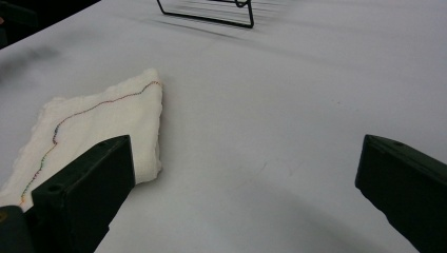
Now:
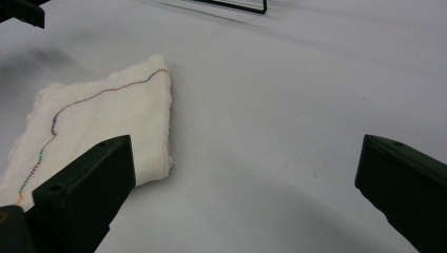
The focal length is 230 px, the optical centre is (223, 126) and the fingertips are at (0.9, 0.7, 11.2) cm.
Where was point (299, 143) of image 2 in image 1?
[278, 146]
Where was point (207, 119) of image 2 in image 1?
[194, 126]
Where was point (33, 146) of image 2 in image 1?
[35, 154]
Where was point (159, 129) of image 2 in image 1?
[149, 135]
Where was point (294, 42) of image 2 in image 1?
[279, 53]
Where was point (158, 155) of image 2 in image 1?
[147, 158]
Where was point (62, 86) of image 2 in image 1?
[64, 100]
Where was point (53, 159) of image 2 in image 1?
[53, 166]
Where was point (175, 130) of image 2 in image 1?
[165, 136]
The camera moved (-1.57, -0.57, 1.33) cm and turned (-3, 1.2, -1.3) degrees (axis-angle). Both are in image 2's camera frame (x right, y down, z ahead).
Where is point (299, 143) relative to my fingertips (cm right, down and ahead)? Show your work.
Match in image 1: (278, 146)
Lens distortion: small
Without the rotation = (278, 146) rotated by (3, -1.2, 1.3) degrees = (272, 135)
Disparity in x = 272 - 299 = -27 px
Pixels from centre = 272 - 223 = 49 px
Depth = (focal length · move right - pixels from centre · move ahead) / disparity = (230 · (-1.57) - 49 · 1.33) / (-27) = (-361.1 - 65.17) / (-27) = -426.27 / (-27) = 15.8 cm
Right of the camera = (x - centre x) · depth / focal length = (299 - 223) · 15.8 / 230 = 5.2 cm
Down from the camera = (y - centre y) · depth / focal length = (143 - 126) · 15.8 / 230 = 1.2 cm
From the fingertips = (right, down, depth) - fingertips = (5.2, 1.2, 15.8) - (0.9, 0.7, 11.2) = (4.3, 0.5, 4.6) cm
Would the fingertips close on that exact spot? no
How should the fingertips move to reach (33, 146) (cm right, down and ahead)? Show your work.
Match in image 1: (35, 154)
Lens distortion: small
Without the rotation = (35, 154) rotated by (3, -1.2, 1.3) degrees = (27, 138)
Disparity in y = 138 - 146 = -8 px, too small to triangulate
Estimated depth ≈ 18.6 cm
Right of the camera = (x - centre x) · depth / focal length = (33 - 223) · 18.6 / 230 = -15.4 cm
Down from the camera = (y - centre y) · depth / focal length = (146 - 126) · 18.6 / 230 = 1.6 cm
From the fingertips = (right, down, depth) - fingertips = (-15.4, 1.6, 18.6) - (0.9, 0.7, 11.2) = (-16.3, 0.9, 7.4) cm
Would the fingertips close on that exact spot? no
